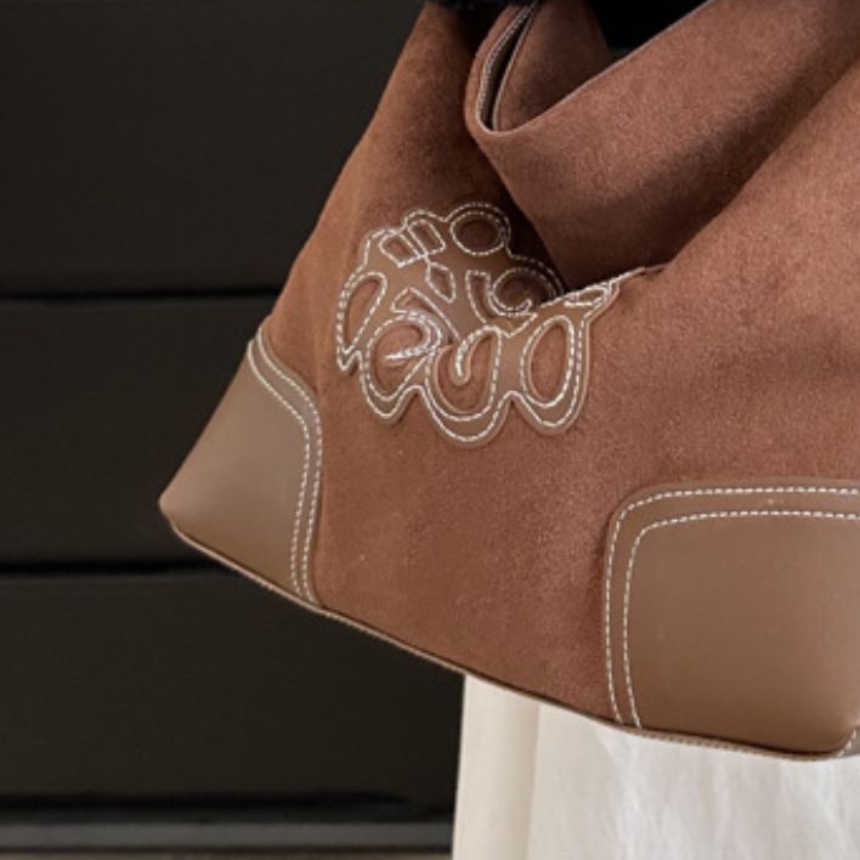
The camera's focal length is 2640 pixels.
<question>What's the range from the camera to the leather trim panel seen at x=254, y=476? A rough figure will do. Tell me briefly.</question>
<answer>The depth of the leather trim panel seen at x=254, y=476 is 42 inches.</answer>
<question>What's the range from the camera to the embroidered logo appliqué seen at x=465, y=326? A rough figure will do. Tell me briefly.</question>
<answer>The depth of the embroidered logo appliqué seen at x=465, y=326 is 41 inches.</answer>
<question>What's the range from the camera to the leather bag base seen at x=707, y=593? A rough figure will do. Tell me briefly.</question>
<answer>The depth of the leather bag base seen at x=707, y=593 is 38 inches.</answer>
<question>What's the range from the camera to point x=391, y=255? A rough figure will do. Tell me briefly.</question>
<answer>The depth of point x=391, y=255 is 41 inches.</answer>
